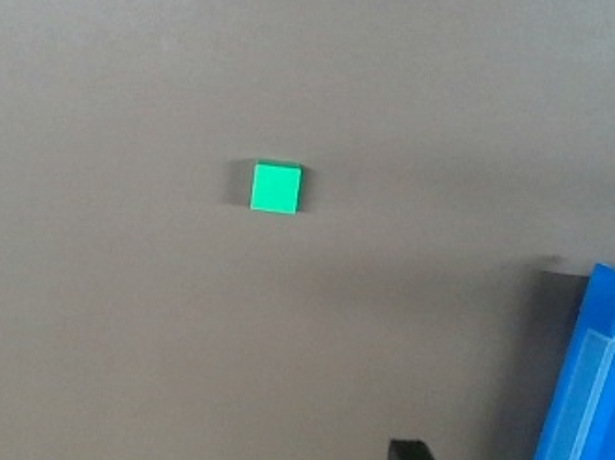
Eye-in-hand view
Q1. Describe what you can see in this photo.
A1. A small green cube sits on a plain greyish-brown surface. Part of a blue object, possibly a bin, shows at the lower right, casting a dark shadow to its left. A small black shape pokes in at the bottom edge.

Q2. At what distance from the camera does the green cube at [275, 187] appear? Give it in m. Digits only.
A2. 0.564

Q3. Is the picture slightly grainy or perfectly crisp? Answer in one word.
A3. Grainy

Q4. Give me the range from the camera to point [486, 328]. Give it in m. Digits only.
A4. 0.628

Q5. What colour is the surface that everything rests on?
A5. Greyish brown

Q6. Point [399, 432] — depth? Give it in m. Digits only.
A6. 0.649

